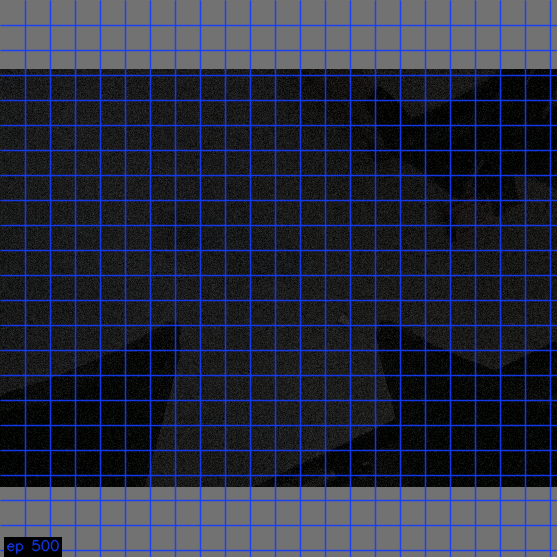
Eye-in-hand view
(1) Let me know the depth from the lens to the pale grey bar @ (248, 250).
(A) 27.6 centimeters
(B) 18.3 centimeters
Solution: A
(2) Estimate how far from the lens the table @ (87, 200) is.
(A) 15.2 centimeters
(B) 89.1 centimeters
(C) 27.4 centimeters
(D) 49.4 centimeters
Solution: C
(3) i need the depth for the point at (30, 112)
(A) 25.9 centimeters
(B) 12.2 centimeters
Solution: A
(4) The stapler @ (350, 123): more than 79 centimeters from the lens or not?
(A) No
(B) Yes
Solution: A
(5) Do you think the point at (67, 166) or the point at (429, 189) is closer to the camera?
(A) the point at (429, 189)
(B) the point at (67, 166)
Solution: B
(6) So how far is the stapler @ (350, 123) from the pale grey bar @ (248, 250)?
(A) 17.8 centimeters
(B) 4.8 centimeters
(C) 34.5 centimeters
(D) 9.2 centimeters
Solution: A
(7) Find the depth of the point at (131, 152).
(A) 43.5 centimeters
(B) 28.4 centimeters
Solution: B
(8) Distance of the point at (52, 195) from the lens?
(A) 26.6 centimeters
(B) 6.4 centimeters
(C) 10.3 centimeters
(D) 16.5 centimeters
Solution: A
